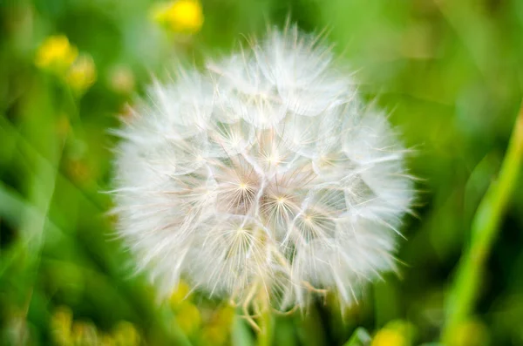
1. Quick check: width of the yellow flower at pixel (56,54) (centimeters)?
1.3
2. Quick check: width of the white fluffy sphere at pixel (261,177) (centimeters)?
6.6
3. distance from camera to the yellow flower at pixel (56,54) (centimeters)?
26.7
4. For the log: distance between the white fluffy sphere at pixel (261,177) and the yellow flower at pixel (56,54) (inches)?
3.7
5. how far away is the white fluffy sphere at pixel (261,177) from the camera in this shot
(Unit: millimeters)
203
